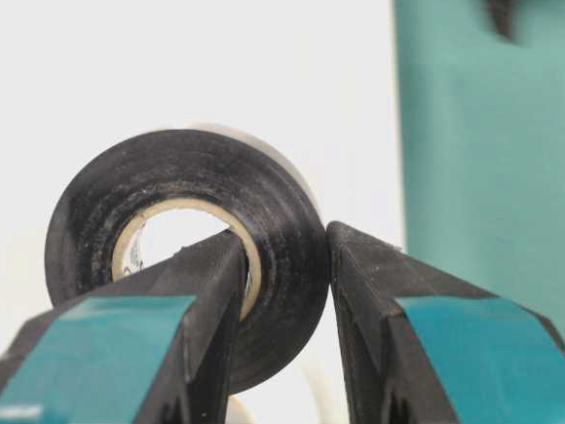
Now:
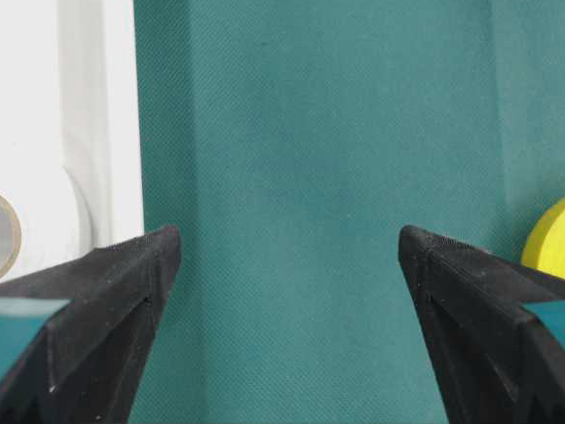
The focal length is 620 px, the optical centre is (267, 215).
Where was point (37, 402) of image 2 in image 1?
on the gripper
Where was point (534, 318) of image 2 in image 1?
on the gripper
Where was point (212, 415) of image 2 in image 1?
out of view
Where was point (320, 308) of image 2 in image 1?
out of view
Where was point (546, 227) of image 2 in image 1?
out of view
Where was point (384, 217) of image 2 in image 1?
out of view
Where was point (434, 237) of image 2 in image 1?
on the gripper
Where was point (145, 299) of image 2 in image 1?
on the gripper
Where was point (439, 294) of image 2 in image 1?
on the gripper
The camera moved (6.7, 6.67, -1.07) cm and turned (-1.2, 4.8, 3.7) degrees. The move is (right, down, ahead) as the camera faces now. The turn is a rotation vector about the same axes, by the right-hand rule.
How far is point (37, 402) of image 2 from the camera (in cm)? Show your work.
Same point in image 1: it moves with the camera, so can't triangulate
Depth by eye ~ 9.2 cm
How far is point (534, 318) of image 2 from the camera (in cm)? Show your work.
Same point in image 1: it moves with the camera, so can't triangulate
Depth by eye ~ 9.7 cm
